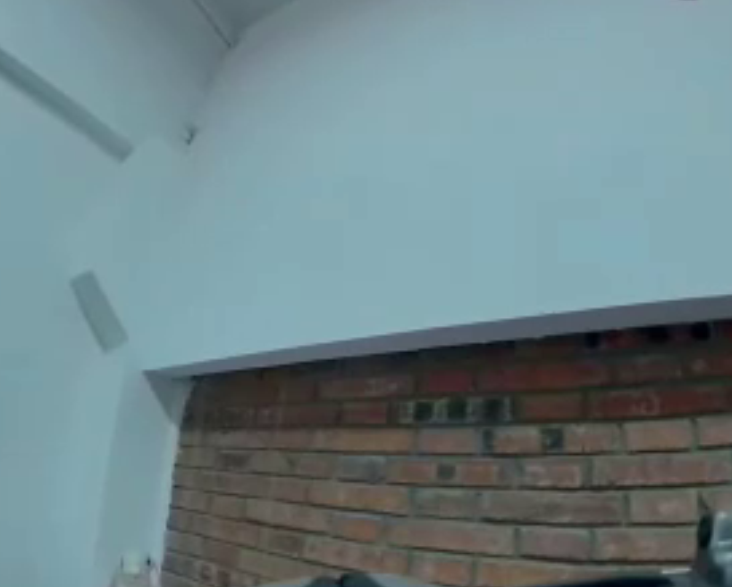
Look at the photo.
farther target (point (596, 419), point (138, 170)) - Point (138, 170)
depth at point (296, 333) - 80.7 cm
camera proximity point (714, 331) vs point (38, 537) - Point (714, 331)
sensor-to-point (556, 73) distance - 84.1 cm
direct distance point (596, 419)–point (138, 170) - 137.5 cm
